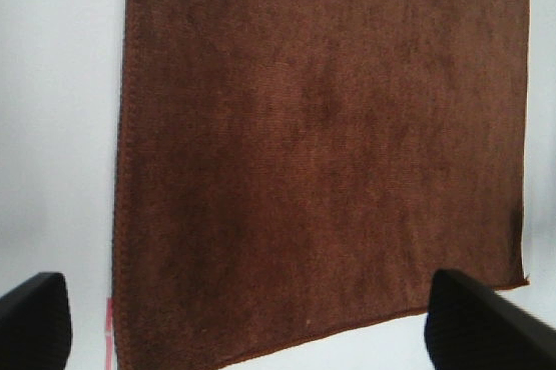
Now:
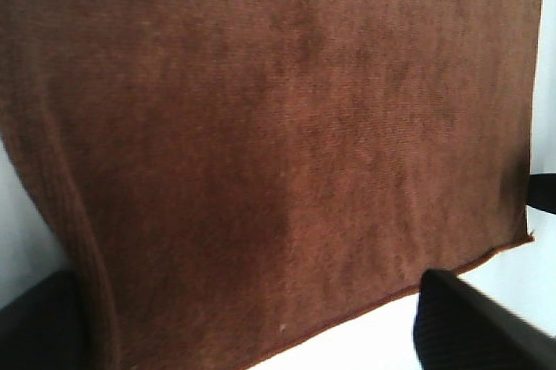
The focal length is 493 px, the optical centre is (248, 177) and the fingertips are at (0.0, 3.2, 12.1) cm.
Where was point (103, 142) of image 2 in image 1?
[190, 169]
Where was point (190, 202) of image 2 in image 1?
[245, 215]
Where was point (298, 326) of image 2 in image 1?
[320, 324]
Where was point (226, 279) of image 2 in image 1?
[268, 276]
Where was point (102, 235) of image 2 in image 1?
[187, 231]
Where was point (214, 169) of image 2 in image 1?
[261, 194]
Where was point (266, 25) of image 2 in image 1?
[299, 94]
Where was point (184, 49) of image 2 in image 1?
[243, 110]
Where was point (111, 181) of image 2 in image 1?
[195, 195]
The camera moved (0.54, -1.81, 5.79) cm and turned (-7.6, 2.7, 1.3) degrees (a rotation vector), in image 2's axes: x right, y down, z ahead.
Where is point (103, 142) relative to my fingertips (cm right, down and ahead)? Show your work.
In image 1: (190, 169)
Lens distortion: small
With the camera's turn undone = (190, 169) rotated by (7.6, -2.7, -1.3) degrees = (165, 104)
Disparity in x = 165 − 103 = 62 px
Pixels from centre = 165 − 248 = -83 px
Depth = (focal length × move right − pixels from centre × move ahead) / disparity = (493 × 0.54 − (-83) × 5.79) / 62 = (266.22 − (-480.57)) / 62 = 746.79 / 62 = 12.0 cm
Right of the camera = (x − centre x) × depth / focal length = (103 − 248) × 12.0 / 493 = -3.5 cm
Down from the camera = (y − centre y) × depth / focal length = (142 − 177) × 12.0 / 493 = -0.9 cm
From the fingertips = (right, down, depth) − fingertips = (-3.5, -0.9, 12.0) − (0.0, 3.2, 12.1) = (-3.5, -4.1, -0.1) cm
Between the fingers? no
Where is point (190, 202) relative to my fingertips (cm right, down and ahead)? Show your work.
In image 1: (245, 215)
Lens distortion: small
With the camera's turn undone = (245, 215) rotated by (7.6, -2.7, -1.3) degrees = (222, 150)
Disparity in y = 150 − 202 = -52 px
Pixels from centre = 150 − 177 = -27 px
Depth = (focal length × move down − pixels from centre × move ahead) / disparity = (493 × (-1.81) − (-27) × 5.79) / (-52) = (-892.33 − (-156.33)) / (-52) = -736 / (-52) = 14.2 cm
Right of the camera = (x − centre x) × depth / focal length = (190 − 248) × 14.2 / 493 = -1.7 cm
Down from the camera = (y − centre y) × depth / focal length = (202 − 177) × 14.2 / 493 = 0.7 cm
From the fingertips = (right, down, depth) − fingertips = (-1.7, 0.7, 14.2) − (0.0, 3.2, 12.1) = (-1.7, -2.5, 2.1) cm
Between the fingers? no
